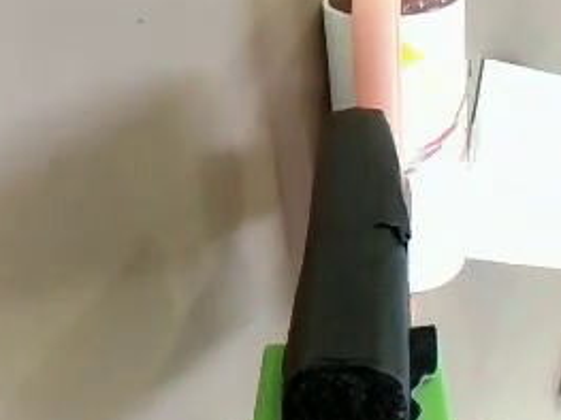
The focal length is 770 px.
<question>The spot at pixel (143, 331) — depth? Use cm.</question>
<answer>It's about 20.6 centimeters away.</answer>
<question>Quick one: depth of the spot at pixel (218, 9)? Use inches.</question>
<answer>Depth: 8.0 inches.</answer>
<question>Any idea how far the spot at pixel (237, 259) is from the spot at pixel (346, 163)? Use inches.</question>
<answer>It comes to 3.1 inches.</answer>
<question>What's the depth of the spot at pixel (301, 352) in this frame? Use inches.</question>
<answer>4.5 inches or so.</answer>
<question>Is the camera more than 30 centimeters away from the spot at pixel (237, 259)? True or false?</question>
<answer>false</answer>
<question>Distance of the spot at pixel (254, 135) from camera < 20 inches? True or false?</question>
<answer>true</answer>
